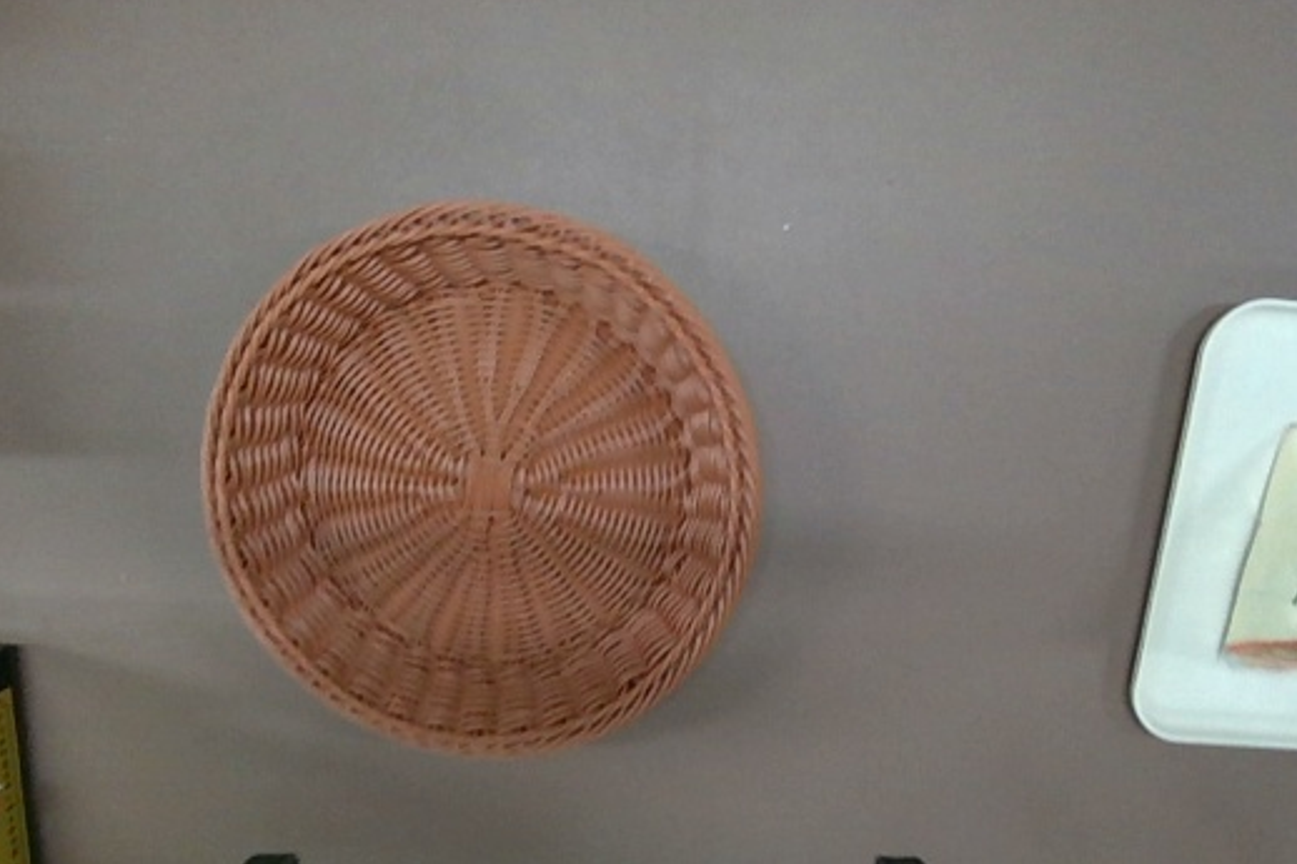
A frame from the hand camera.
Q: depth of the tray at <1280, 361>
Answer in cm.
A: Close to 55.1 cm.
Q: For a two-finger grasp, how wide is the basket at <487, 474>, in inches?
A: I'd say 11.4 in.
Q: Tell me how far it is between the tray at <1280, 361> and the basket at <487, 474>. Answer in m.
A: It's about 0.456 m.
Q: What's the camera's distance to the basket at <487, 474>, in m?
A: About 0.545 m.
